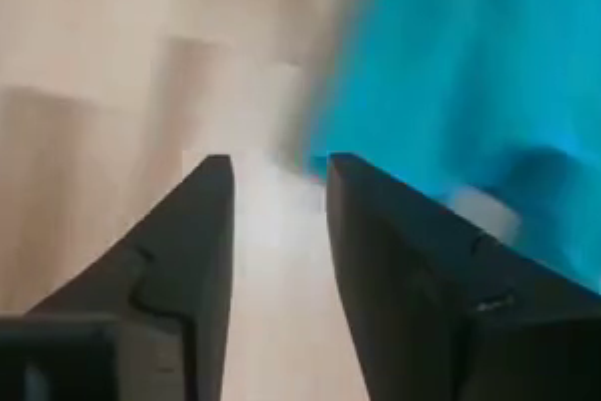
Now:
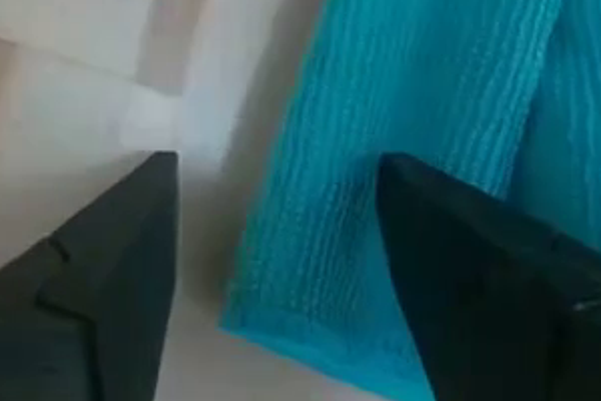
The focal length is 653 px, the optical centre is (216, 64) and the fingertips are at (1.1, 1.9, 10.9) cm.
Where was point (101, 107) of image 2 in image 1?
[255, 76]
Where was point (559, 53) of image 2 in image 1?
[500, 38]
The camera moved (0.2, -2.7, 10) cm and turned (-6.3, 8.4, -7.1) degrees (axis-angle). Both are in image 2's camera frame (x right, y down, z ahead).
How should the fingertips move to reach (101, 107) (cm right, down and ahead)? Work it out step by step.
In image 1: (255, 76)
Lens distortion: small
Corrected for the turn = (255, 76) rotated by (6.3, -8.4, 7.1) degrees = (162, 3)
Disparity in y = 3 - 107 = -104 px
Pixels from centre = 3 - 64 = -61 px
Depth = (focal length * move down - pixels from centre * move ahead) / disparity = (653 * (-2.7) - (-61) * 10) / (-104) = (-1763.1 - (-610)) / (-104) = -1153.1 / (-104) = 11.1 cm
Right of the camera = (x - centre x) * depth / focal length = (101 - 216) * 11.1 / 653 = -2.0 cm
Down from the camera = (y - centre y) * depth / focal length = (107 - 64) * 11.1 / 653 = 0.7 cm
Offset = (right, down, depth) - fingertips = (-2.0, 0.7, 11.1) - (1.1, 1.9, 10.9) = (-3.1, -1.2, 0.2) cm
Between the fingers? maybe
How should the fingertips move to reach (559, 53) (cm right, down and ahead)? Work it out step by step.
In image 1: (500, 38)
Lens distortion: small
Corrected for the turn = (500, 38) rotated by (6.3, -8.4, 7.1) degrees = (399, -3)
Disparity in x = 399 - 559 = -160 px
Pixels from centre = 399 - 216 = 183 px
Depth = (focal length * move right - pixels from centre * move ahead) / disparity = (653 * 0.2 - 183 * 10) / (-160) = (130.6 - 1830) / (-160) = -1699.4 / (-160) = 10.6 cm
Right of the camera = (x - centre x) * depth / focal length = (559 - 216) * 10.6 / 653 = 5.6 cm
Down from the camera = (y - centre y) * depth / focal length = (53 - 64) * 10.6 / 653 = -0.2 cm
Offset = (right, down, depth) - fingertips = (5.6, -0.2, 10.6) - (1.1, 1.9, 10.9) = (4.5, -2.1, -0.3) cm
Between the fingers? no
